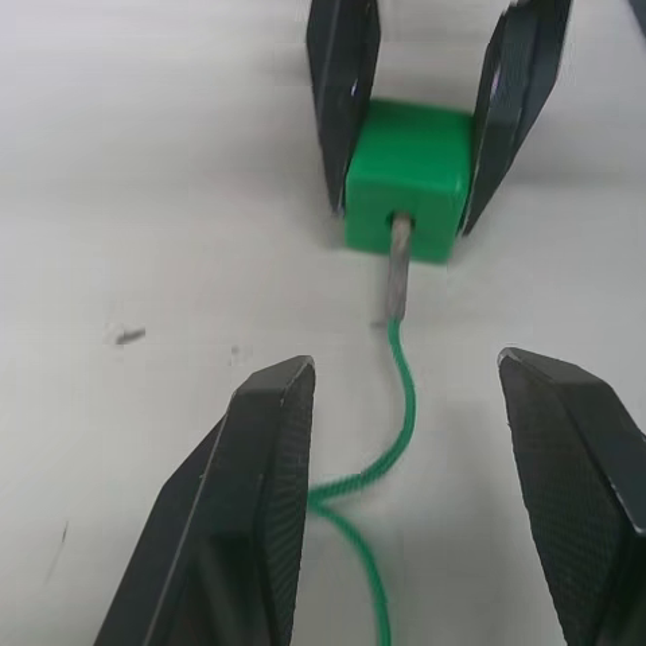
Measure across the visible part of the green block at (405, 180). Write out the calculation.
Physical size ≈ 2.8 cm
Edge pixels: (349, 171), (467, 190)
Size in the image = √((467 - 349)² + (190 - 171)²) = 120 px
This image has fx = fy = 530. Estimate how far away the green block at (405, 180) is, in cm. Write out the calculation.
Distance from the camera = focal length × physical size / size in the image = 530 × 2.8 / 120 = 12.4 cm
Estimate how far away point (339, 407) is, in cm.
11.7
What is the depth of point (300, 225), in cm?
14.6
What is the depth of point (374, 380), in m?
0.121
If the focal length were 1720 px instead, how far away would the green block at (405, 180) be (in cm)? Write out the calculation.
Distance from the camera = focal length × physical size / size in the image = 1720 × 2.8 / 120 = 40.1 cm
